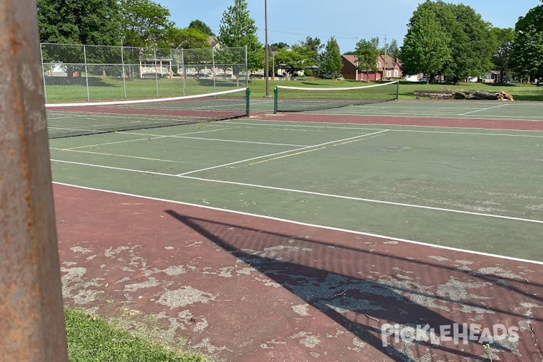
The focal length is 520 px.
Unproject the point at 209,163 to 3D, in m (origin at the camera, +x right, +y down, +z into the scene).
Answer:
(-1.41, -0.40, 11.73)

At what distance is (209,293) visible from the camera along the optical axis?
15.0ft

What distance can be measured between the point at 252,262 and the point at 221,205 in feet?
8.43

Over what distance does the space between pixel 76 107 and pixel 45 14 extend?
28.0m

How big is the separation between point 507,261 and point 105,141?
42.9 feet

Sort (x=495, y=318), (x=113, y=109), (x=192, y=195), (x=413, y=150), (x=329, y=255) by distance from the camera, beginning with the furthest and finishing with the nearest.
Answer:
(x=113, y=109)
(x=413, y=150)
(x=192, y=195)
(x=329, y=255)
(x=495, y=318)

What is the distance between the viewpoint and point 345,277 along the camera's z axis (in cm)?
496

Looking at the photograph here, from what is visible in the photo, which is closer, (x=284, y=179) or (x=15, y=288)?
(x=15, y=288)

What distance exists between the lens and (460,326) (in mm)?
3920

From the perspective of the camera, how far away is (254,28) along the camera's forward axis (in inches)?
2322

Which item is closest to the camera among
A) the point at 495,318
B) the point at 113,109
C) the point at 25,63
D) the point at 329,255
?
the point at 25,63

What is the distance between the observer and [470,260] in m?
5.38

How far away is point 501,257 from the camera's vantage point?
18.0 feet

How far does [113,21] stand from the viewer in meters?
59.9

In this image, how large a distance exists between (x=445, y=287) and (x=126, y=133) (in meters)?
15.3

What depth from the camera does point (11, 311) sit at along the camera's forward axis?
1122mm

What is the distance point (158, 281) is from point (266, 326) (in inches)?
55.0

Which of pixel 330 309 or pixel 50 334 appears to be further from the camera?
pixel 330 309

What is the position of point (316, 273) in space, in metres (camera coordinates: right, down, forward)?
(0.44, 0.91, 5.07)

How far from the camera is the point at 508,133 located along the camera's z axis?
17109 mm

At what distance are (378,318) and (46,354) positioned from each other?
326 cm

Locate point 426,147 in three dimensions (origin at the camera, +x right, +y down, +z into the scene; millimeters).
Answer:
(4192, -914, 14016)

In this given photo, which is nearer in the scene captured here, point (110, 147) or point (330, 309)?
point (330, 309)
